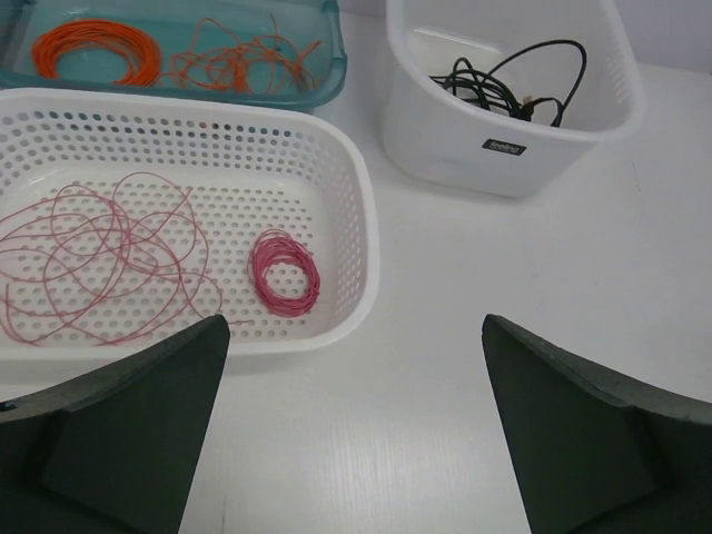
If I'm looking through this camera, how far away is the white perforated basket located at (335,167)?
44.3 cm.

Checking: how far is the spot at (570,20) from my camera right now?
58.4 cm.

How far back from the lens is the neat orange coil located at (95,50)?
51.2 cm.

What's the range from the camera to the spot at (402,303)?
46.0 cm.

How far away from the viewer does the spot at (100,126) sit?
40.6 cm.

